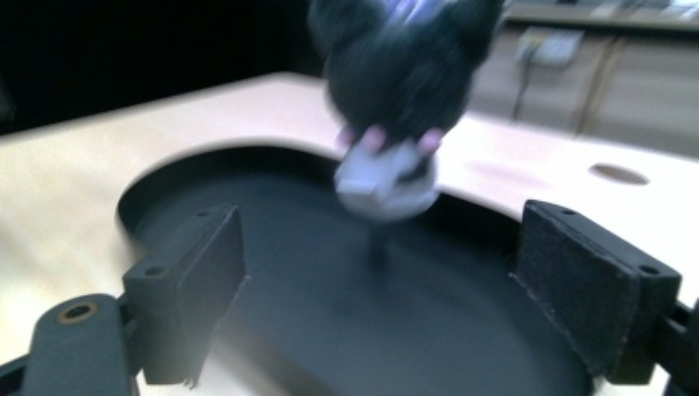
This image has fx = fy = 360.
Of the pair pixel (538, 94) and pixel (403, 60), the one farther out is pixel (538, 94).
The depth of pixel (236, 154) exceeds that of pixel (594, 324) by 24.2 cm.
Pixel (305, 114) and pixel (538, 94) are 105.9 cm apart.
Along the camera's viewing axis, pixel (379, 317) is 18.8 cm out.
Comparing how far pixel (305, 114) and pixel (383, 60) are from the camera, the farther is pixel (305, 114).
